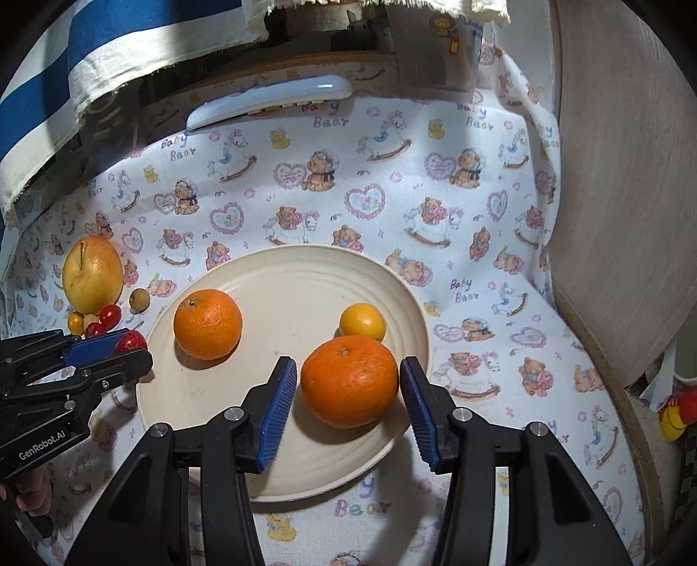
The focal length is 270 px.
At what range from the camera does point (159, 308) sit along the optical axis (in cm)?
21.8

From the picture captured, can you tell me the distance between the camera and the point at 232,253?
9.79 inches

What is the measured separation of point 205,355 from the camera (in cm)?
15.3

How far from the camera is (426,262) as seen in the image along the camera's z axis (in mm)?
234

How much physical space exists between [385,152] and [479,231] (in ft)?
0.361

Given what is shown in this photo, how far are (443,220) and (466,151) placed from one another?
6.8 centimetres

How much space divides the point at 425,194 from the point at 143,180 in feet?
0.878

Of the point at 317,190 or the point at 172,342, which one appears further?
the point at 317,190

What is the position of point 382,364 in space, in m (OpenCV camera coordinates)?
(0.015, 0.032, 0.116)

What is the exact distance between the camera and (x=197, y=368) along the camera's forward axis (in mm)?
161

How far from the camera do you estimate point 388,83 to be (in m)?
0.234

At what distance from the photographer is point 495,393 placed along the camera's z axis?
15.0 cm

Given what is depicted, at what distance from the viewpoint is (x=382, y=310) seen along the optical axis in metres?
0.188

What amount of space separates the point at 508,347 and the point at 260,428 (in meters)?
0.188

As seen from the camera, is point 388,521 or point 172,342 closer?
point 388,521

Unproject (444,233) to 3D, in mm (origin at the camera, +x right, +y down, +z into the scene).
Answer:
(85, -53, 222)

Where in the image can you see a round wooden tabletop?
(619, 196)

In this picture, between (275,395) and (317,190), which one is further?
(317,190)
